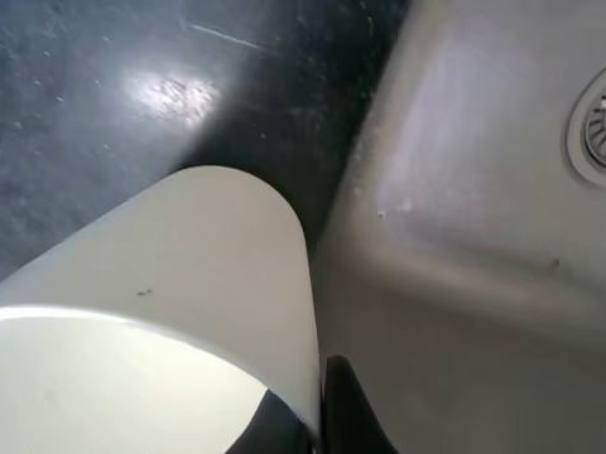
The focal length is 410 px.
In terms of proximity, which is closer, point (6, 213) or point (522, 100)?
point (522, 100)

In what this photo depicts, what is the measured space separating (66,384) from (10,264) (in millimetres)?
98

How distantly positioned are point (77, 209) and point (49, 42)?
0.201 ft

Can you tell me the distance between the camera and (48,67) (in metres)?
0.134

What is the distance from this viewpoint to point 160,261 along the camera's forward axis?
84 mm

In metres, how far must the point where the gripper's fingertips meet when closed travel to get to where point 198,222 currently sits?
0.044

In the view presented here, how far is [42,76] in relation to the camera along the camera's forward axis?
0.446 ft

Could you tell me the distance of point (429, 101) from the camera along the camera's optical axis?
13.3 cm

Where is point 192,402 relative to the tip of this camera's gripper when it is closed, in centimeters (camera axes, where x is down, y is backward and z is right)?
(2.1, -2.4, -3.6)

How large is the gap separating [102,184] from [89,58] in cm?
4.5

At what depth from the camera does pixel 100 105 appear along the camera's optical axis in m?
0.139

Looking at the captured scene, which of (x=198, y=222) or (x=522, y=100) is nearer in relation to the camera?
(x=198, y=222)

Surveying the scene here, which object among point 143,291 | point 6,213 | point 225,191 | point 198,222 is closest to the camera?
point 143,291

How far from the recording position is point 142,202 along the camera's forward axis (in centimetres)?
11.6

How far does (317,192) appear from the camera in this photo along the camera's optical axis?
0.149 metres

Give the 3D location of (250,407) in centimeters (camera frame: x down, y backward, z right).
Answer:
(5.3, -12.1, -1.5)

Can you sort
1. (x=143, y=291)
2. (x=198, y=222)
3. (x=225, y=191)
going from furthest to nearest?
(x=225, y=191)
(x=198, y=222)
(x=143, y=291)

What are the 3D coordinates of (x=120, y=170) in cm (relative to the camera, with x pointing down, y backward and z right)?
(-2.0, -15.2, -6.6)

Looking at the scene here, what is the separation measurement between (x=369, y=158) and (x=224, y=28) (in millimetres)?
61

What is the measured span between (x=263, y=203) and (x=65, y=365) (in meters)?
0.071

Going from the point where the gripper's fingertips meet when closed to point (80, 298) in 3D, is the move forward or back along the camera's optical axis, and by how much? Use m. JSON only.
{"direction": "back", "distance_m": 0.032}

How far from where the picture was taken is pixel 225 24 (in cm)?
12.1

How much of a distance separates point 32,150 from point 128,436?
4.14 inches

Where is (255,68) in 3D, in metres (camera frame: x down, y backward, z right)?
(-0.049, -0.128, -0.014)

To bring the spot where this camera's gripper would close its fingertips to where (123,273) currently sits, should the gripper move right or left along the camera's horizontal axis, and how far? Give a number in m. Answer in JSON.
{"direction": "left", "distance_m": 0.037}

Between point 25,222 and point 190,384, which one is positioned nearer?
point 190,384

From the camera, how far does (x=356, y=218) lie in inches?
6.15
